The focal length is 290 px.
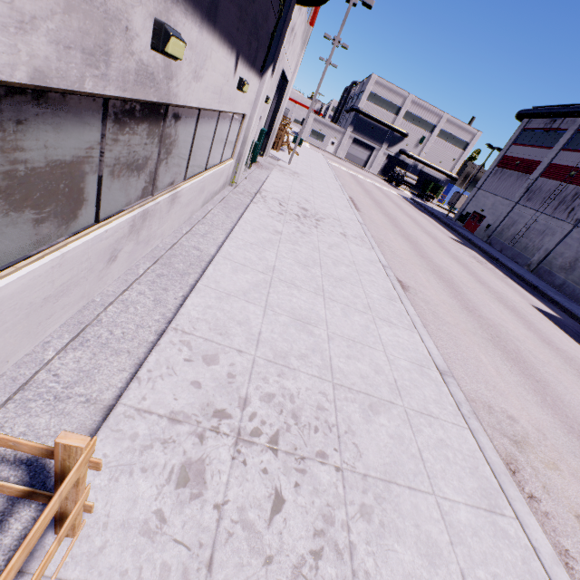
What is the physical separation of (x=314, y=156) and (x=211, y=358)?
36.8 meters

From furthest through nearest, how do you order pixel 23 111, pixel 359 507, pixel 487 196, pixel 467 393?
pixel 487 196
pixel 467 393
pixel 359 507
pixel 23 111

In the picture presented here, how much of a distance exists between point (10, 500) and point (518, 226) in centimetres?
3954

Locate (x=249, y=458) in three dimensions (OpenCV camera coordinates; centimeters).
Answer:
(-41, 172, 297)

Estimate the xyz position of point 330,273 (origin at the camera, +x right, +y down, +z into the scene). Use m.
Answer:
(1.08, -0.45, 7.78)

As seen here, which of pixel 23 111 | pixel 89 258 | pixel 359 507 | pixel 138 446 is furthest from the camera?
pixel 89 258

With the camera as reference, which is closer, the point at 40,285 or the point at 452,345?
the point at 40,285

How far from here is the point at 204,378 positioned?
353 cm

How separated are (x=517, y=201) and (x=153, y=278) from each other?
1550 inches

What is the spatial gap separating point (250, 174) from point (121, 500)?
46.2 ft

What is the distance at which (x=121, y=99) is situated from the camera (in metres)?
3.05

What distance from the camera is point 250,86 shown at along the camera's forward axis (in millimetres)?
8305

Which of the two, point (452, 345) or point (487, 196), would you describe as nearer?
point (452, 345)

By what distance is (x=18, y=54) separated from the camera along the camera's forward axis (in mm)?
1817

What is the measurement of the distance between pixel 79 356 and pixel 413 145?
69.8 metres

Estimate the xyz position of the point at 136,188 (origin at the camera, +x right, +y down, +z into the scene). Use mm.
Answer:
(-2249, -1493, 4246)

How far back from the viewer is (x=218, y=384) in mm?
3541

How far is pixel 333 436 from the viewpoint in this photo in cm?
360

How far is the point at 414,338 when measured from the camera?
21.8 ft

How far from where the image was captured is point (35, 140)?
2.32 metres

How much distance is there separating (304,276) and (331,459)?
14.0ft

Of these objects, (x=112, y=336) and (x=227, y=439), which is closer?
(x=227, y=439)

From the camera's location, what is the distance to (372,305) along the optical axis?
282 inches
